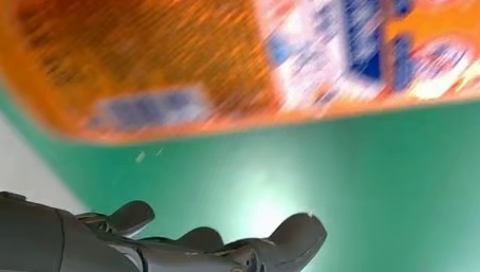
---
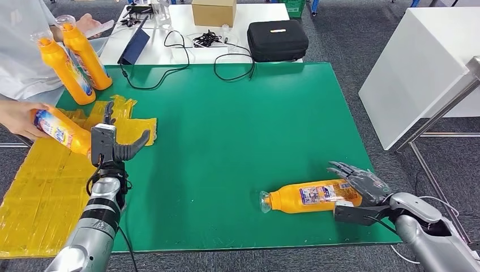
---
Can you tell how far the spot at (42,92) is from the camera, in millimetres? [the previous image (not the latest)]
approx. 125mm

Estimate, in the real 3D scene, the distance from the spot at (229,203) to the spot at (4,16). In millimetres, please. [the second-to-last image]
approx. 248mm

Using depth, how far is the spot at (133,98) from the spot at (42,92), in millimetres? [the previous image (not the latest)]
approx. 27mm

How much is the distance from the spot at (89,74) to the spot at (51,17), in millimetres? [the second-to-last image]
approx. 18mm

